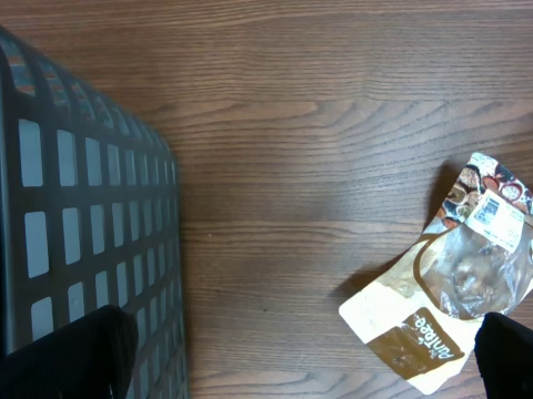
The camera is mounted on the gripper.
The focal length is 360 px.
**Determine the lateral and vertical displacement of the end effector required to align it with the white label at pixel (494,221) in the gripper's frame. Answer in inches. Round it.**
To line the gripper up with the white label at pixel (494,221) in its own frame, it should move 7 in right and 3 in down.

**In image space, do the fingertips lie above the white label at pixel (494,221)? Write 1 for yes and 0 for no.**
0.

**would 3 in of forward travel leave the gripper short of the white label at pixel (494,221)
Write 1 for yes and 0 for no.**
1

